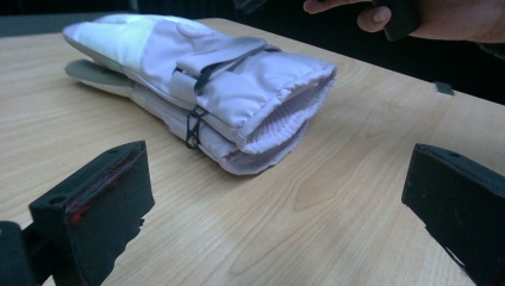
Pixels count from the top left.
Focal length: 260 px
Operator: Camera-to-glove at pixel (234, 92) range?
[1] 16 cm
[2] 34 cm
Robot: 1
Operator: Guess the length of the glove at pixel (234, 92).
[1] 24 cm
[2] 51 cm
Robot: 1
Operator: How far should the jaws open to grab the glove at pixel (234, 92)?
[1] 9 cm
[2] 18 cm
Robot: 1
